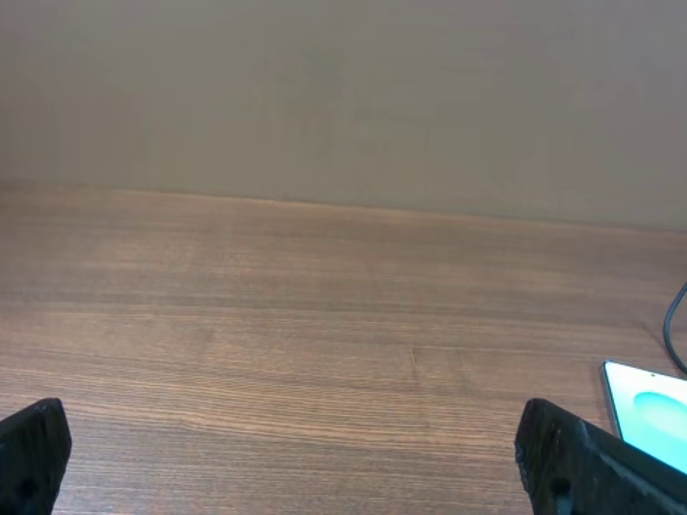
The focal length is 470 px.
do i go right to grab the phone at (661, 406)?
Yes.
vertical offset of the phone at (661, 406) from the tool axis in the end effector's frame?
You'd move 16.8 centimeters down.
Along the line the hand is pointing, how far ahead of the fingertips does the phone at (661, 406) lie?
18.0 centimeters along the approach axis.
